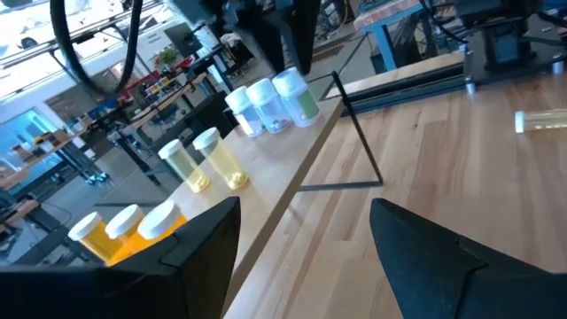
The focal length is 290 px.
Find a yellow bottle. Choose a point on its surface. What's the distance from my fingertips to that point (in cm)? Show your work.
Where the fingertips would meet: pixel (311, 212), depth ≈ 11.0 cm
Yellow bottle: pixel (209, 144), depth ≈ 27.4 cm
Forward = object depth - fingertip depth = 27.4 - 11.0 = 16.4 cm
Right of the fingertips ≈ -8.2 cm
Down from the fingertips ≈ -3.5 cm
Distance = √(forward² + right² + down²) = √(16.4² + (-8.2)² + (-3.5)²) = 18.7 cm
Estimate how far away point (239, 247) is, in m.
0.215
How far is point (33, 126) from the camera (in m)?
4.257
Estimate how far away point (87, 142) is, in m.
4.292
